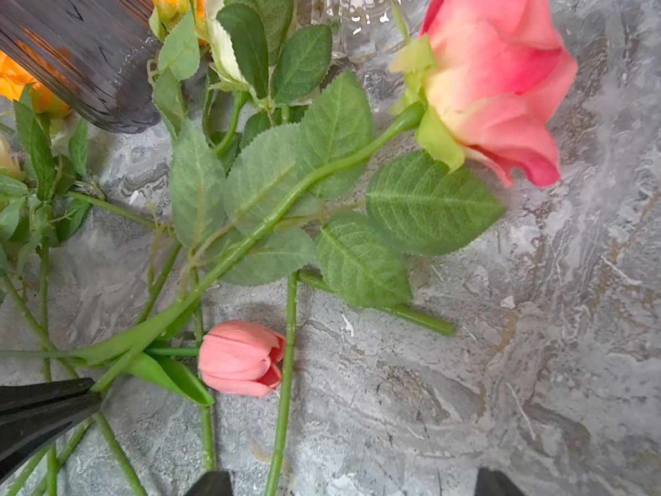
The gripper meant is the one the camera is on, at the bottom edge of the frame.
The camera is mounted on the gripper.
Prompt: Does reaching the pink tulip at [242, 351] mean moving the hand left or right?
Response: left

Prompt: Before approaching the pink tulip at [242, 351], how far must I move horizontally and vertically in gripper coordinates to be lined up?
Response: left: 2.3 inches, down: 1.1 inches

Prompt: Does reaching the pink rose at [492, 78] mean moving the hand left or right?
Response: right

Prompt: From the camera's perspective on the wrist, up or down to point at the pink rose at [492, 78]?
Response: up

